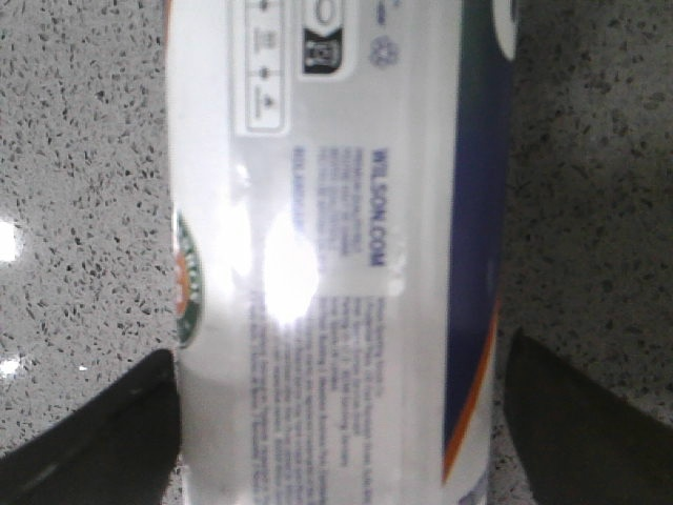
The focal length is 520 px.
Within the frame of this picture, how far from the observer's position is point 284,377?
0.091 m

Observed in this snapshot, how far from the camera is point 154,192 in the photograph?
0.558 feet

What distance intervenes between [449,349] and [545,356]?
0.99 inches

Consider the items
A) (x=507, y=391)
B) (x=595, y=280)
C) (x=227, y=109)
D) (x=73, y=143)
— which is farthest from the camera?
(x=73, y=143)

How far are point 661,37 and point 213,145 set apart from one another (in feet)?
0.396

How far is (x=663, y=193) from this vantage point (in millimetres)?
140

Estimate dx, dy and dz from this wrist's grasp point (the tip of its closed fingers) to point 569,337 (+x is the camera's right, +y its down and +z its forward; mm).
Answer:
(65, -4, 34)

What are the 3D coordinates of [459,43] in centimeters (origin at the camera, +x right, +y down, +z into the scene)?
(2.0, -3.0, 8.1)

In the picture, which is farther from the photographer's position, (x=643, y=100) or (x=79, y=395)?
(x=79, y=395)

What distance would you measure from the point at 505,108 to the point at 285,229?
0.042 meters

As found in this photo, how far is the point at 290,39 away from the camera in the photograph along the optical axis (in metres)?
0.081

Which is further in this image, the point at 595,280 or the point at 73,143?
the point at 73,143

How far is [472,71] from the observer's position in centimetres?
8.2

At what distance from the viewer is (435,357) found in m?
0.090

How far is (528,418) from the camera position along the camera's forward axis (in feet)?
0.349

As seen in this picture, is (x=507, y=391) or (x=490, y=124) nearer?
(x=490, y=124)

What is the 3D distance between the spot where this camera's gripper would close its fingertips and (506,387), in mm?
37

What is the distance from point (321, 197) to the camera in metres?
0.085

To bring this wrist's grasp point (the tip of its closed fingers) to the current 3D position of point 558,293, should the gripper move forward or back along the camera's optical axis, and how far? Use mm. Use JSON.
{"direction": "forward", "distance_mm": 33}

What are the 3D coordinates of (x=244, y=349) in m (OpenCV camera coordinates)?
(-0.016, 0.019, 0.091)

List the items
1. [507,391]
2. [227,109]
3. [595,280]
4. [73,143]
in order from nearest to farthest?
1. [227,109]
2. [507,391]
3. [595,280]
4. [73,143]

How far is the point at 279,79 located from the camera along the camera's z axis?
0.083 m

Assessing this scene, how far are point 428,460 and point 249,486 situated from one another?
33mm

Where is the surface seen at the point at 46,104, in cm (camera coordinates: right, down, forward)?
(-9.5, -4.5, 17.4)

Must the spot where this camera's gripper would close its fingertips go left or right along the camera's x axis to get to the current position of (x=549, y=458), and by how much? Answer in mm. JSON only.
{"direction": "right", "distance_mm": 38}

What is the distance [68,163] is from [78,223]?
0.020m

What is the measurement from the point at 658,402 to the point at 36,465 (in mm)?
154
